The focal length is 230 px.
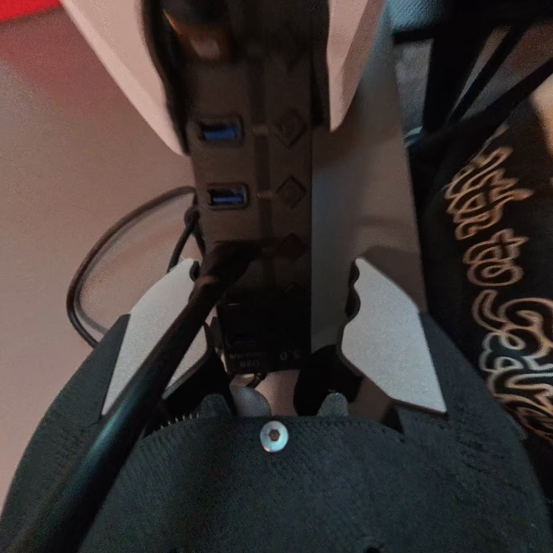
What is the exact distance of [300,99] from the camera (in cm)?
7.8

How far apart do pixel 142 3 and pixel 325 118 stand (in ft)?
0.199

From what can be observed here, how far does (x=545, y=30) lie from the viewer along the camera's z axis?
818 millimetres

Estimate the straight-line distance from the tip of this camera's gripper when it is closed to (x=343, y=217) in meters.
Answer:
0.052

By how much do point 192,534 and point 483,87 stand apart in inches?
32.36

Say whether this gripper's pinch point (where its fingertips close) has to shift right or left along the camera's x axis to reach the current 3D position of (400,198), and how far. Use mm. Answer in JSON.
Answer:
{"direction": "right", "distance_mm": 77}

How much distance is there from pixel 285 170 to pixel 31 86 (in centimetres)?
31.0

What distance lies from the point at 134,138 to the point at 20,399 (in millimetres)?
227

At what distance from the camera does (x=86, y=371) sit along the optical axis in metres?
0.067

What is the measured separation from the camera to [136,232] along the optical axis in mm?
179

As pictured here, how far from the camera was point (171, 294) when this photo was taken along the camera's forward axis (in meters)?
0.097

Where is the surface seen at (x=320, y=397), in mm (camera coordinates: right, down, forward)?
(26, 71, 137)

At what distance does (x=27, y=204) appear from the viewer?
206 mm

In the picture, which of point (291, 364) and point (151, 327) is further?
point (291, 364)

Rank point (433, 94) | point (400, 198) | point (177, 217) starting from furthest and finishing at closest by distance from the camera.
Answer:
point (433, 94), point (177, 217), point (400, 198)

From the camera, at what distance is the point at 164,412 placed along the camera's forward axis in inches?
2.38

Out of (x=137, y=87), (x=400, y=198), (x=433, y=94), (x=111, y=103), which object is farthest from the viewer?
(x=433, y=94)

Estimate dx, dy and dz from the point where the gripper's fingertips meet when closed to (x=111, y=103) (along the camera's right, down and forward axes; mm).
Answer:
(-142, -139, 56)

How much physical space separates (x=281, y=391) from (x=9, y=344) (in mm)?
230

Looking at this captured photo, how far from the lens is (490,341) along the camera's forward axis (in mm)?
139

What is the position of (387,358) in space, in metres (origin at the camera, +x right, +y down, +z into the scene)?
(0.034, 0.025, 0.070)

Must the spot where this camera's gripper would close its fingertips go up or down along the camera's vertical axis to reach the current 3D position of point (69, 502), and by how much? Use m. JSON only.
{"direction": "down", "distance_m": 0.048}

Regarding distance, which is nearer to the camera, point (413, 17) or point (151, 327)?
point (151, 327)

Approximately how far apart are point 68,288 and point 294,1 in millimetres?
221

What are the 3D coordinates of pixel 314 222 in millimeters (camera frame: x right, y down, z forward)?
(25, -35, 151)

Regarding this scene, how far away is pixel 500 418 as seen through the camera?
5.6 cm

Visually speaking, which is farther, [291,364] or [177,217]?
[177,217]
